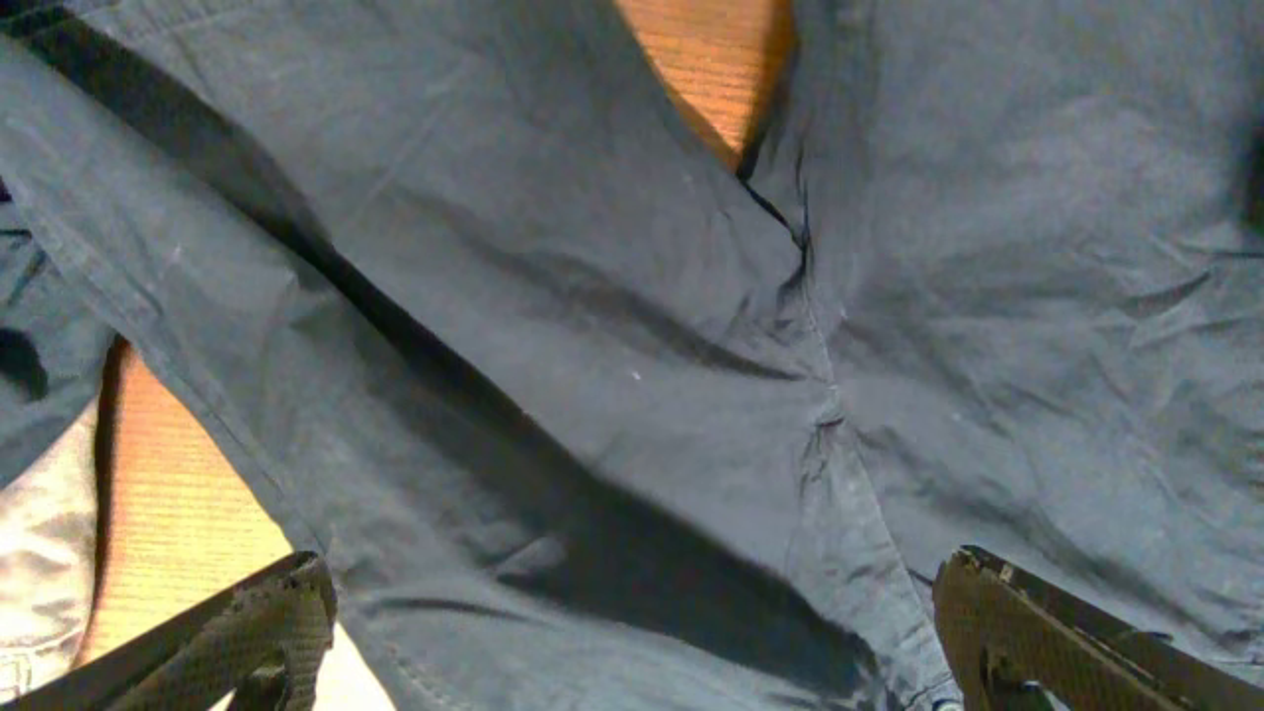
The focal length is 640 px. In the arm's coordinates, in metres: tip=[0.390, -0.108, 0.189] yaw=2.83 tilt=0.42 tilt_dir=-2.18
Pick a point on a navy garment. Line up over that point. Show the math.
Navy garment: at (634, 395)
Where the gripper would land: (578, 408)
Gap right in the image ≈ 0.026 m
Gap up in the image ≈ 0.005 m
Image right, in the arm's axes = (cos(yaw), sin(yaw)) = (cos(2.83), sin(2.83)) = (-0.952, 0.307)
Image up, in the arm's axes = (-sin(yaw), cos(yaw)) = (-0.307, -0.952)
Move = gap right × image right + gap up × image up = 0.026 × (-0.952, 0.307) + 0.005 × (-0.307, -0.952) = (-0.026, 0.003) m
Goal = tip + move = (0.390, -0.108) + (-0.026, 0.003) = (0.364, -0.105) m
Distance to move = √((-0.026)² + 0.003²) = 0.026 m
Lined up to begin with (within 0.02 m)? 0.026 ≥ 0.02, so no
